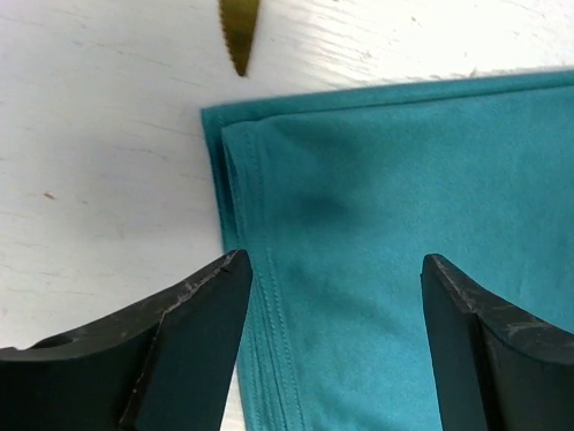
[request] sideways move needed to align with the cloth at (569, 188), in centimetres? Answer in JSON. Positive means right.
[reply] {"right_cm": 10.5}
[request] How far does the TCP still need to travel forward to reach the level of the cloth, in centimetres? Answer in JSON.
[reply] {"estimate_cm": 5.7}
